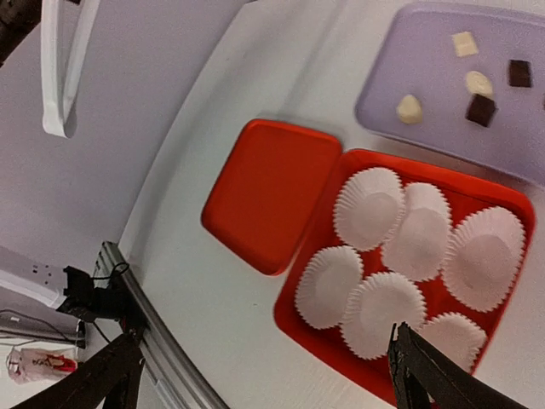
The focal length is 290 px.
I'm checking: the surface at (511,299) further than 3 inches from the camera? Yes.
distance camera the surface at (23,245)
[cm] 51.7
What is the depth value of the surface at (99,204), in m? 0.625
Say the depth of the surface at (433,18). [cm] 29.2
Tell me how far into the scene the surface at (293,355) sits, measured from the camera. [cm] 29.9
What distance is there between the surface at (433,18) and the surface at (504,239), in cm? 29.9
